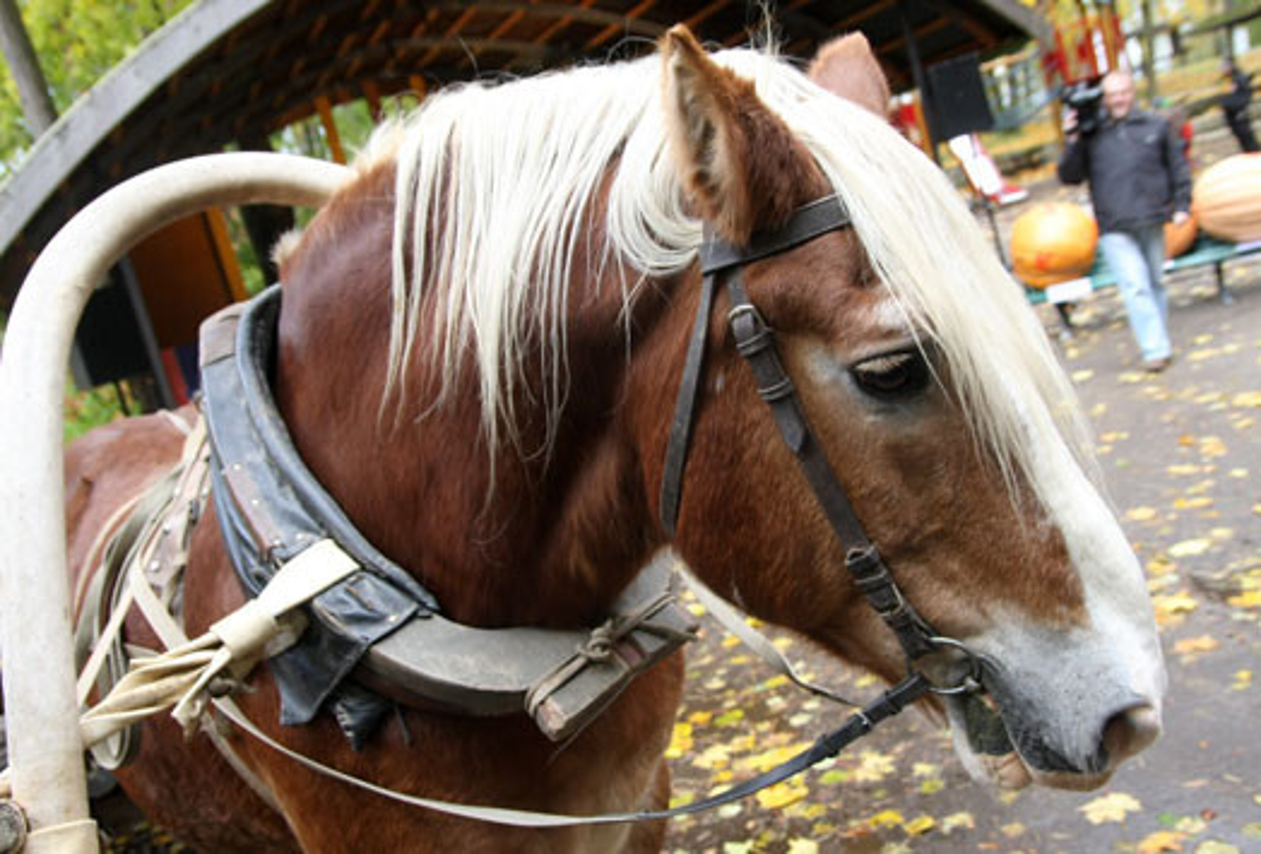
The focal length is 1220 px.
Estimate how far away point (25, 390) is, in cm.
130.3
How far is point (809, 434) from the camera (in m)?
1.169
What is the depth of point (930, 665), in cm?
120.3
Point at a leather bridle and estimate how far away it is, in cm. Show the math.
Position in the image: (790, 417)
Opposite edges: (708, 234), (915, 696)
Apparent span = sqrt((915 - 708)^2 + (696 - 234)^2) = 506 px
Actual span ≈ 48.6 cm
Depth = focal length * actual span / apparent span = 1220 * 48.6 / 506 = 117.2 cm
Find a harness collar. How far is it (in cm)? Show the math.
Position in the image: (386, 595)
Opposite edges: (203, 407), (583, 725)
Apparent span = sqrt((583 - 203)^2 + (725 - 407)^2) = 496 px
Actual span ≈ 55.1 cm
Depth = focal length * actual span / apparent span = 1220 * 55.1 / 496 = 135.5 cm
